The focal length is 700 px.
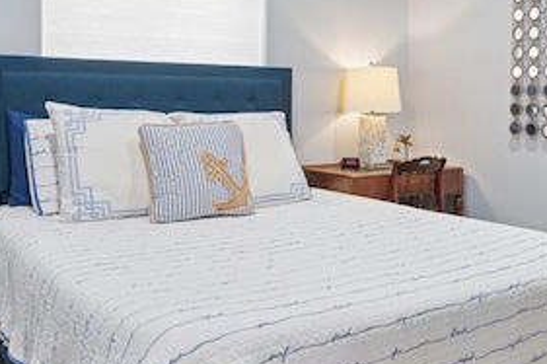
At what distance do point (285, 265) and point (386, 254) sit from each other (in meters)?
0.32

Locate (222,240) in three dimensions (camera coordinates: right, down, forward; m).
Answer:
(-0.16, 0.19, 2.27)

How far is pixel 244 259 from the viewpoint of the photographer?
6.55ft

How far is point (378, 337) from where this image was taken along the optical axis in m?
1.52

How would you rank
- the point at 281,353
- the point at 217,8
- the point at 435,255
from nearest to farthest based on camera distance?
the point at 281,353 < the point at 435,255 < the point at 217,8

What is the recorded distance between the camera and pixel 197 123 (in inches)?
111

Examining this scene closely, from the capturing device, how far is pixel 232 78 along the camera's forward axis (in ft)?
11.7

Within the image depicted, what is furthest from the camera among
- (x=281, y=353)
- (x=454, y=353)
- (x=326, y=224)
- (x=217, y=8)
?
(x=217, y=8)

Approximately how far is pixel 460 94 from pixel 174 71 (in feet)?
5.42

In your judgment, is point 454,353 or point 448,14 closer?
point 454,353

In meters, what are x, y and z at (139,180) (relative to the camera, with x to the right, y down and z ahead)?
(-0.51, -0.01, 2.70)

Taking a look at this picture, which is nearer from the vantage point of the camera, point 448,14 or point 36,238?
point 36,238

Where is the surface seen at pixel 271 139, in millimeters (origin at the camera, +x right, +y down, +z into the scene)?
(-6, -192, 3098)

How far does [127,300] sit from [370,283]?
23.0 inches

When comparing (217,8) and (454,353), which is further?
(217,8)

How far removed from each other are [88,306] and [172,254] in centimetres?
47

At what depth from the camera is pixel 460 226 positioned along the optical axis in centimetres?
238

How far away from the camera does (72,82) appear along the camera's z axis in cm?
311

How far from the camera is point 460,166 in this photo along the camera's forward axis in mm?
3973

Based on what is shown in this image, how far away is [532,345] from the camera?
5.98ft

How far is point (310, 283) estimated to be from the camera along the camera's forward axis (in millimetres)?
1734

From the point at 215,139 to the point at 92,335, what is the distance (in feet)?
4.31

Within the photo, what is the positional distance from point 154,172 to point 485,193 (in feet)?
6.72
